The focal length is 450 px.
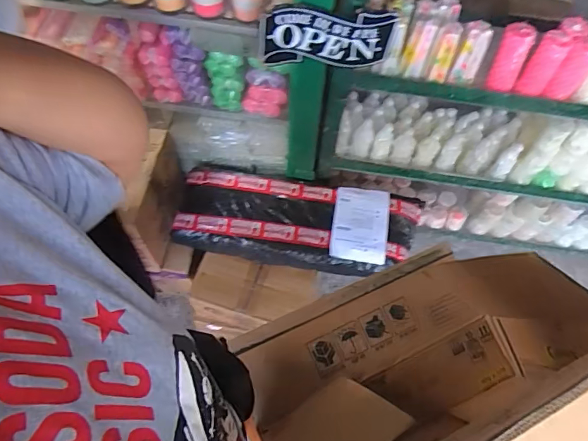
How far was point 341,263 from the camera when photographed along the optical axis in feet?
3.754

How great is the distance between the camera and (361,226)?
1.171m

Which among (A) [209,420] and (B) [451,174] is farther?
(B) [451,174]

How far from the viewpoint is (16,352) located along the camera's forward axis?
223 mm

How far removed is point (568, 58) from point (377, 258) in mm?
586

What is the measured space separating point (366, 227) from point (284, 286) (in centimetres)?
27.0

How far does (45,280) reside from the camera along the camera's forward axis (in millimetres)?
266

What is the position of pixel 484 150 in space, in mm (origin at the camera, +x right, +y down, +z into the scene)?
(475, -174, 1117)

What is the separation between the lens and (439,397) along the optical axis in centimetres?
76.4

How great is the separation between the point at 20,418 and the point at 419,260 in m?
0.723

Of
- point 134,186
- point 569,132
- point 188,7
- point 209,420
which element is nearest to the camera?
point 209,420

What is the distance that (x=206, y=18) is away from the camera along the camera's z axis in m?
0.875

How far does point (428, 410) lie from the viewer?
0.750 metres

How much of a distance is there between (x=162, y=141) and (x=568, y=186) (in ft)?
3.435

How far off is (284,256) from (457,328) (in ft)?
1.610

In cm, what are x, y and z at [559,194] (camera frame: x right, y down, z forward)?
(70.0, -6.8, 118.2)

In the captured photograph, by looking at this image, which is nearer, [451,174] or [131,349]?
[131,349]

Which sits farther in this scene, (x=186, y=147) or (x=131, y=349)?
(x=186, y=147)

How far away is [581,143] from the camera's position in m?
1.013

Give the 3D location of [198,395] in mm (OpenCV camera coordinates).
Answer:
(-65, 119, 306)

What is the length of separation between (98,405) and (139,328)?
0.197 feet

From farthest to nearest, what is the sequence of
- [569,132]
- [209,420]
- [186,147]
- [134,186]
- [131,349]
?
[186,147], [134,186], [569,132], [209,420], [131,349]

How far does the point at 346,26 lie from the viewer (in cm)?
79.8
